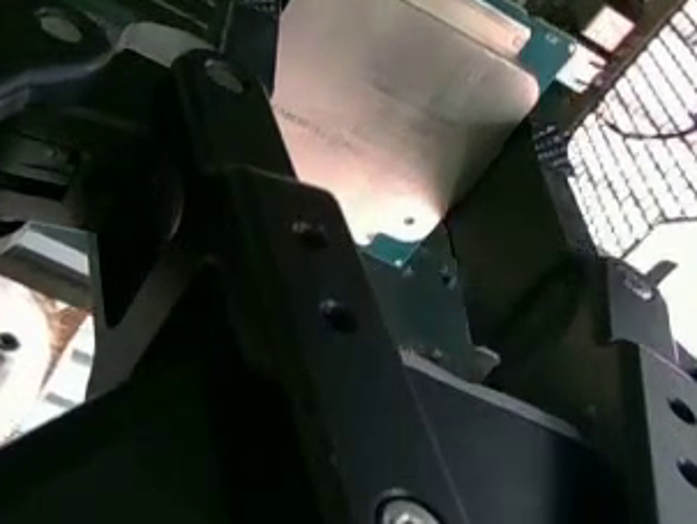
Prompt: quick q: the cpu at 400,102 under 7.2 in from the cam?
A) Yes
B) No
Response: A)

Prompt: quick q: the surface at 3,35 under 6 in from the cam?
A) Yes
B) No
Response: A)

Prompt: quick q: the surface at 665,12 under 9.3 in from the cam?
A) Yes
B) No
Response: B)

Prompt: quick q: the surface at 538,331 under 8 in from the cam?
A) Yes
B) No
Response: A)

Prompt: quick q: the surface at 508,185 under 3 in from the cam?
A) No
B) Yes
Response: A)

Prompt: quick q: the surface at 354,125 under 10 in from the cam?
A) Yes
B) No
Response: A)

